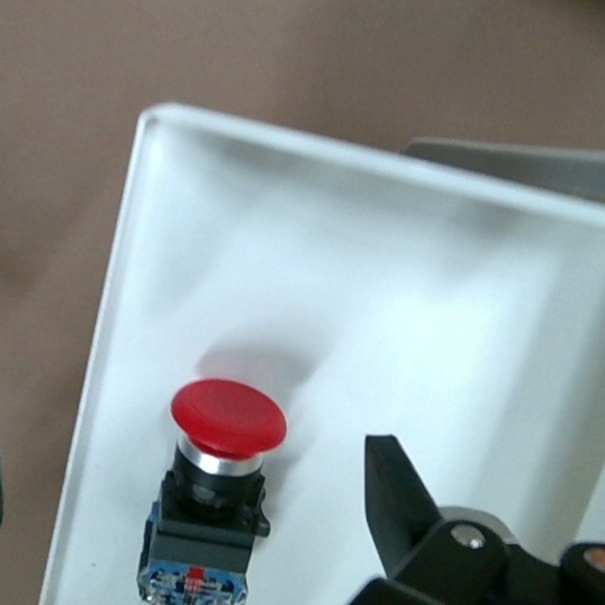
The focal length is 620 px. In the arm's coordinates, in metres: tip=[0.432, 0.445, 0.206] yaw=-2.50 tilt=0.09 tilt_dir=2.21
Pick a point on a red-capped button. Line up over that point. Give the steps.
Red-capped button: pixel (228, 420)
Where the gripper would land: (190, 365)
Error right in the picture ≈ 0.013 m
Error up in the picture ≈ -0.008 m
Picture right, in the arm's axes = (cos(yaw), sin(yaw)) = (cos(-2.50), sin(-2.50)) = (-0.801, -0.598)
Picture up, in the arm's axes = (-sin(yaw), cos(yaw)) = (0.598, -0.801)
Move = error right × picture right + error up × picture up = 0.013 × (-0.801, -0.598) + (-0.008) × (0.598, -0.801) = (-0.015, -0.001) m
Target = tip + move = (0.432, 0.445) + (-0.015, -0.001) = (0.417, 0.444) m
Distance to move = √((-0.015)² + (-0.001)²) = 0.015 m
Already lined up (within 0.02 m)? 0.015 < 0.02, so yes
